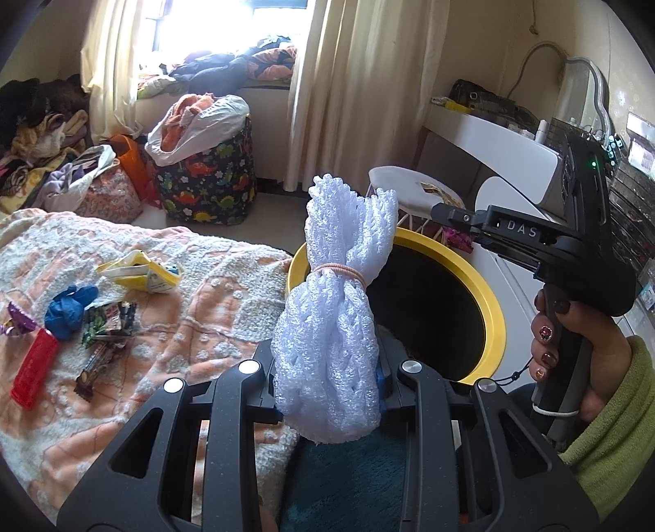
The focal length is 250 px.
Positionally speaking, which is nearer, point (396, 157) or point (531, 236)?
point (531, 236)

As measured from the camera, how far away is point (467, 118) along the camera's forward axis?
2.372 ft

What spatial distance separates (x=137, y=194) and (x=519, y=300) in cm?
177.8

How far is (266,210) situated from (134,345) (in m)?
1.193

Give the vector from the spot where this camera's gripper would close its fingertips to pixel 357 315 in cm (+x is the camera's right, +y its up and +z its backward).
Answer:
(1.1, 1.5, 4.0)

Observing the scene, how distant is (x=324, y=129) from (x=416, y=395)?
124.2 cm

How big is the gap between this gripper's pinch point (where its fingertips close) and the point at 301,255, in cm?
16.3

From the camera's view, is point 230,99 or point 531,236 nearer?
point 531,236

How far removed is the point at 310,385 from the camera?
0.230 ft

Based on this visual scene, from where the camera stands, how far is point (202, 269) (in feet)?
0.886

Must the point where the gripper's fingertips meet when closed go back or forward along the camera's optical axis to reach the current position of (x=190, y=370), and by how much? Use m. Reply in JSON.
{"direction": "forward", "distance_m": 0.046}

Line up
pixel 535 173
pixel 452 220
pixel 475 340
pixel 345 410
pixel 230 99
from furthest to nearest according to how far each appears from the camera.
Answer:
pixel 230 99, pixel 535 173, pixel 475 340, pixel 452 220, pixel 345 410

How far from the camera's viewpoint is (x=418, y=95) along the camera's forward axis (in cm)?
97.6

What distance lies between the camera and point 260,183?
138.1cm

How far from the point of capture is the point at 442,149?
1178 millimetres

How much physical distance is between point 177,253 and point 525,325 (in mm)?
666

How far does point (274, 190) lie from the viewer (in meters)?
1.411

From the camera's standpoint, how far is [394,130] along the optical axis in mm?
1071

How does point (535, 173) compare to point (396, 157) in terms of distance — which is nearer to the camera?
point (535, 173)

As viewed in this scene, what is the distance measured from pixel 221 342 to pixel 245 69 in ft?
4.452

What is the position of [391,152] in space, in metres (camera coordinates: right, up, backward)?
(0.325, 0.545, -1.158)

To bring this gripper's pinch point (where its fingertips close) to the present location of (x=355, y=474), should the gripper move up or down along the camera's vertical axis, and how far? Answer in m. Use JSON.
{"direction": "down", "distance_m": 0.122}

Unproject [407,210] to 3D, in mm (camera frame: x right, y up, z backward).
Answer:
(232, 145, -695)

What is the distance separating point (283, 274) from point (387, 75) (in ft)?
3.714

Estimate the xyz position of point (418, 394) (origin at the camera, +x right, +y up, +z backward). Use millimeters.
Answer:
(27, -40, -64)

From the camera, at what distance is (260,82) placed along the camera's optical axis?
1.050m

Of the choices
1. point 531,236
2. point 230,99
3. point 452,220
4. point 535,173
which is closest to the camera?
point 531,236
